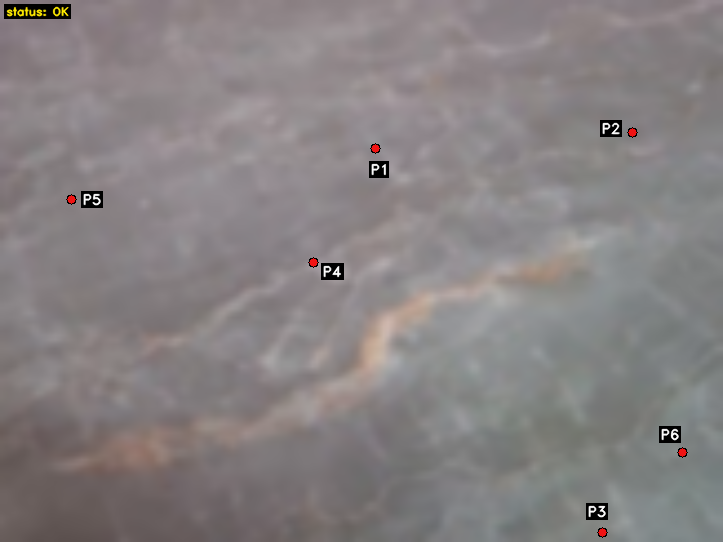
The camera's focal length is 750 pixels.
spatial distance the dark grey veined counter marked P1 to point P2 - 9.3 cm
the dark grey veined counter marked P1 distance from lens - 28.9 cm
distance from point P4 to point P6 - 10.9 cm
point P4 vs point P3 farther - point P4
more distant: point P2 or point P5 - point P2
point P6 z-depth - 23.6 cm
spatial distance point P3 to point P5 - 18.4 cm
